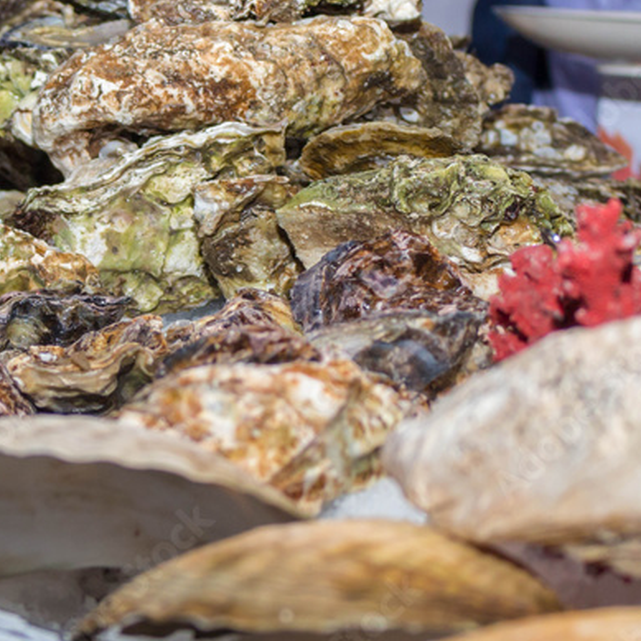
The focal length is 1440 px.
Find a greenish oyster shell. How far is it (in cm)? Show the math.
Pixel: (228, 79)
Edges: (37, 99), (416, 60)
Apparent size = √((416 − 37)² + (99 − 60)²) = 381 px
Real size ≈ 14.2 cm
Depth = focal length × real size / apparent size = 1440 × 14.2 / 381 = 53.7 cm
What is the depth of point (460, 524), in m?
0.33
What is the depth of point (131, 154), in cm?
54.4
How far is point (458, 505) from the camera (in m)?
0.34
